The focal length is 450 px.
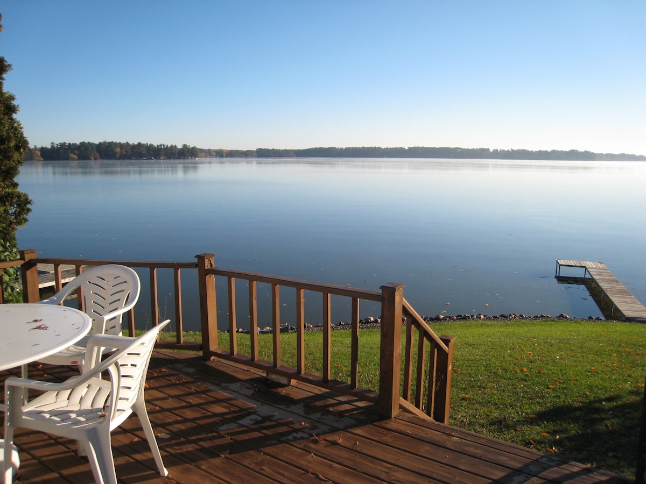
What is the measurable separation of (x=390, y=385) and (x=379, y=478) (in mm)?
804

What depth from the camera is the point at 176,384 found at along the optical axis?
409 centimetres

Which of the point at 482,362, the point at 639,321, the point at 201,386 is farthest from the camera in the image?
the point at 639,321

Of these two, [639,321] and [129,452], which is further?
[639,321]

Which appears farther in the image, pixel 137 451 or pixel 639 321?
pixel 639 321

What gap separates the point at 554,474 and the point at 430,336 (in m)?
1.34

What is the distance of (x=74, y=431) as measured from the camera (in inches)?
89.5

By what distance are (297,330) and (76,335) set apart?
1.76m

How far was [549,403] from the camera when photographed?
5.57 metres

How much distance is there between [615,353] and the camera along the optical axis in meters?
8.42

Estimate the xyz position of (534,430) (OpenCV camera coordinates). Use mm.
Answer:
(2236, 1992, 4723)

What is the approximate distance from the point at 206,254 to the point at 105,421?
2.41 m

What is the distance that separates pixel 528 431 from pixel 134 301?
4.12 m

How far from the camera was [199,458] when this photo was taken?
2.95 m

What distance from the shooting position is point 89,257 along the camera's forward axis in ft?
58.3

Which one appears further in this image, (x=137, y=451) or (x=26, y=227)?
(x=26, y=227)

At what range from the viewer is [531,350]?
845 centimetres

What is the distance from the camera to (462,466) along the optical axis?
2859mm

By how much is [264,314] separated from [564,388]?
8.43 m

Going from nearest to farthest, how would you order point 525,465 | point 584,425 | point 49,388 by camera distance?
1. point 49,388
2. point 525,465
3. point 584,425

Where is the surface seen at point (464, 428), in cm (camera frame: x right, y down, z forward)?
(155, 204, 488)

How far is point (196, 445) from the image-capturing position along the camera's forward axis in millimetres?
3107

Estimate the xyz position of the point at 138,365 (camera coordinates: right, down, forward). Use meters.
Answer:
(-1.04, 0.70, 2.52)
